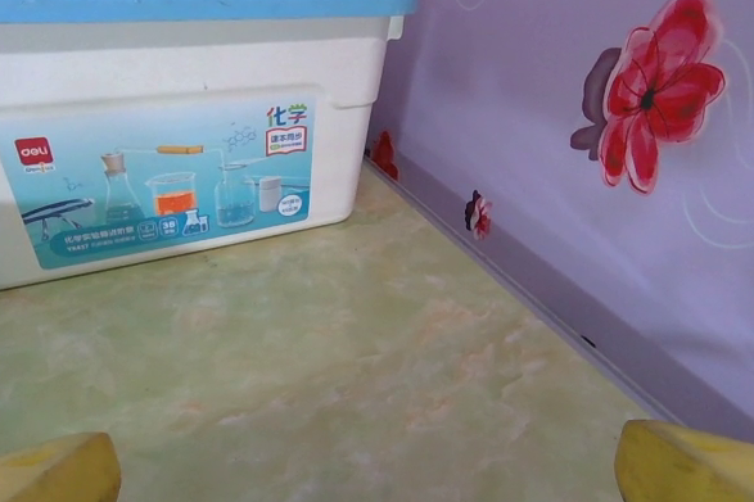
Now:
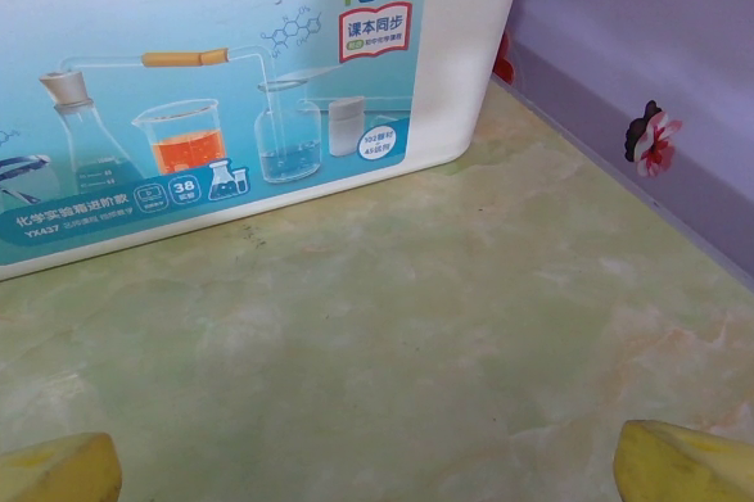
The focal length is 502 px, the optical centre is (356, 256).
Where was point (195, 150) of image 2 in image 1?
[178, 202]
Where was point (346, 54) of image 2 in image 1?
[269, 152]
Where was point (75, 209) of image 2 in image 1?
[100, 234]
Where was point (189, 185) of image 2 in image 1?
[172, 224]
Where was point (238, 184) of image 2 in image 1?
[202, 225]
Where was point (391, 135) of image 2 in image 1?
[298, 201]
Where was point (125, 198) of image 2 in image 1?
[132, 229]
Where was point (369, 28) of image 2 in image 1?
[283, 139]
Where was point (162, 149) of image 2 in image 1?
[159, 200]
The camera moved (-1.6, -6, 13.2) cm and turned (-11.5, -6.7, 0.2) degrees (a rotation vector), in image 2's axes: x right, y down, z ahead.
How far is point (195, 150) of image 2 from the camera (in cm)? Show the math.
In image 1: (178, 202)
Lens distortion: small
With the camera's turn undone = (178, 202) rotated by (11.5, 6.7, -0.2) degrees = (236, 101)
Disparity in y = 101 − 150 = -49 px
Pixels from centre = 101 − 256 = -155 px
Depth = (focal length × move down − pixels from centre × move ahead) ÷ disparity = (502 × (-6) − (-155) × 13.2) ÷ (-49) = (-3012 − (-2046)) ÷ (-49) = -966 ÷ (-49) = 19.7 cm
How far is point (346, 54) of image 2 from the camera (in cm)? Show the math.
In image 1: (269, 152)
Lens distortion: small
With the camera's turn undone = (269, 152) rotated by (11.5, 6.7, -0.2) degrees = (325, 43)
Disparity in x = 325 − 346 = -21 px
Pixels from centre = 325 − 356 = -31 px
Depth = (focal length × move right − pixels from centre × move ahead) ÷ disparity = (502 × (-1.6) − (-31) × 13.2) ÷ (-21) = (-803.2 − (-409.2)) ÷ (-21) = -394 ÷ (-21) = 18.8 cm
